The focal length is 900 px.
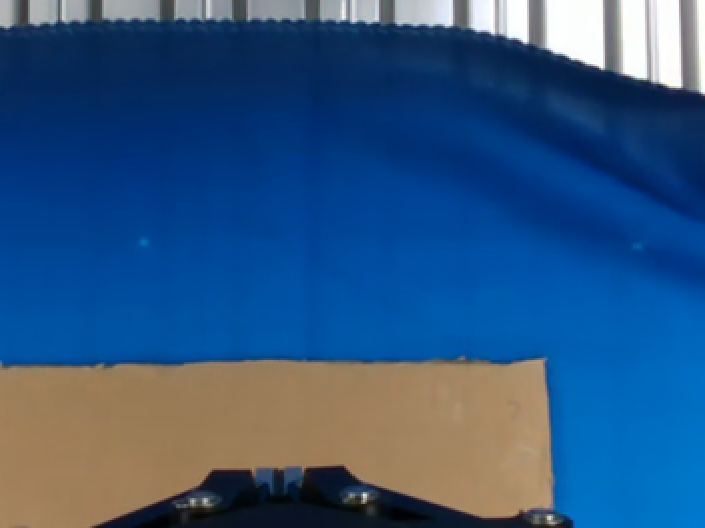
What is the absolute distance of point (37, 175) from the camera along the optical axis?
0.479m

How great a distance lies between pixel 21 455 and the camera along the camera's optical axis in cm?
46.7

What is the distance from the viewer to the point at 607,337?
48.6 centimetres

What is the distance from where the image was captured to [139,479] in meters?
0.469

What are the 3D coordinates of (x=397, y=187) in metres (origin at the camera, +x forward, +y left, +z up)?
(0.486, -0.024, 0.041)

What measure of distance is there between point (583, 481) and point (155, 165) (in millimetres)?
280

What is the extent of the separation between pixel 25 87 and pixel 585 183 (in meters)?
0.306

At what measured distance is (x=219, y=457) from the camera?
471 mm

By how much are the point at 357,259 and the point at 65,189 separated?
0.533 feet

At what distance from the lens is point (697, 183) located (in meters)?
0.486

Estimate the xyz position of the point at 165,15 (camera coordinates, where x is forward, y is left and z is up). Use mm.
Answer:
(488, 102, 137)

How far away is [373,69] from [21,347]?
0.241 metres

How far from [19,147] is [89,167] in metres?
0.040

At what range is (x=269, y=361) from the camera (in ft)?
1.567

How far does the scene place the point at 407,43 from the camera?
0.490 meters

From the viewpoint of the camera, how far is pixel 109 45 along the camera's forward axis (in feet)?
1.590

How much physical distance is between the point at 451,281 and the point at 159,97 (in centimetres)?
18.6

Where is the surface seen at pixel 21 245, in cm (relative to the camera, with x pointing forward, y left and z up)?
(47.6, 17.8, 1.0)
